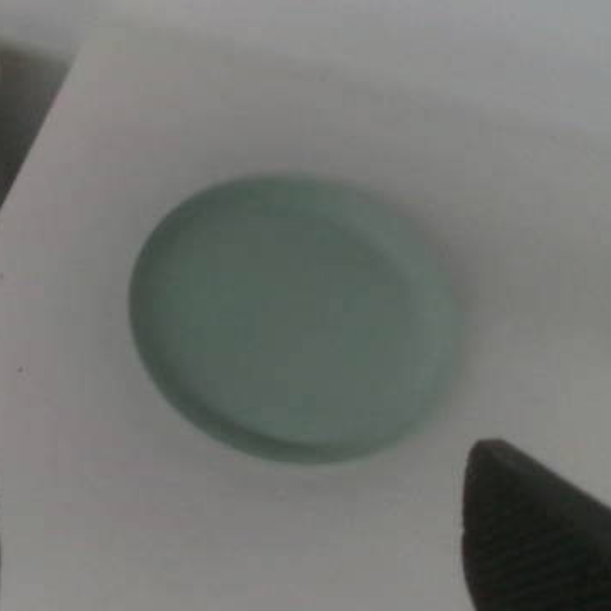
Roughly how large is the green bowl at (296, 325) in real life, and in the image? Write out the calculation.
Physical size ~ 18.8 cm
Edge pixels: (131, 291), (456, 345)
Apparent size = sqrt((456 - 131)**2 + (345 - 291)**2) = 329 px
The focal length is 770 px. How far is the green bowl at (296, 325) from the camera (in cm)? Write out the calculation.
Depth = focal length * physical size / apparent size = 770 * 18.8 / 329 = 44.0 cm
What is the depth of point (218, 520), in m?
0.391
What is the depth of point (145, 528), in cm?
38.7
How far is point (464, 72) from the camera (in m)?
0.518
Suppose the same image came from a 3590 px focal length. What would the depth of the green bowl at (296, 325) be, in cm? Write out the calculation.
Depth = focal length * physical size / apparent size = 3590 * 18.8 / 329 = 205.1 cm
